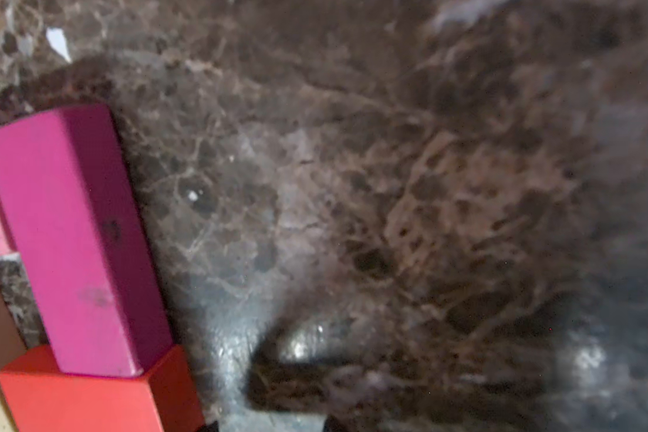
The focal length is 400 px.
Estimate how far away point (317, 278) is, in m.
0.086
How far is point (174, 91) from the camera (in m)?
0.087
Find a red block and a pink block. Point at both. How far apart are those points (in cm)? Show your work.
Red block: at (120, 426), depth ≈ 10.2 cm
Pink block: at (54, 157), depth ≈ 8.5 cm
Difference across the image ≈ 6.3 cm
Depth difference = 10.2 - 8.5 = 1.7 cm
Total distance = sqrt(difference across the image^2 + depth difference^2) = sqrt(6.3^2 + 1.7^2) = 6.5 cm
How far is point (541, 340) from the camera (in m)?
0.072
